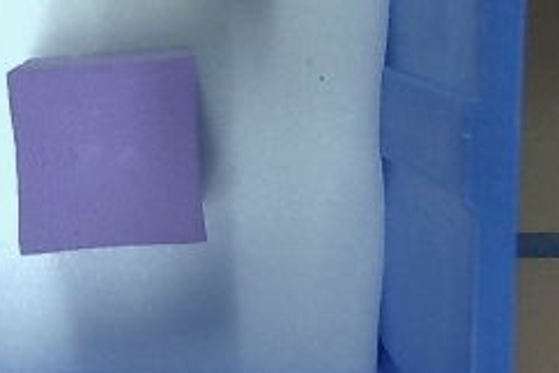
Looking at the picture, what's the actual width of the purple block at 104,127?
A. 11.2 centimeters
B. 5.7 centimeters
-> B
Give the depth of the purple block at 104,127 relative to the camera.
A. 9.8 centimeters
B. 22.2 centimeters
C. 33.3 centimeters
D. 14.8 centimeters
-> C
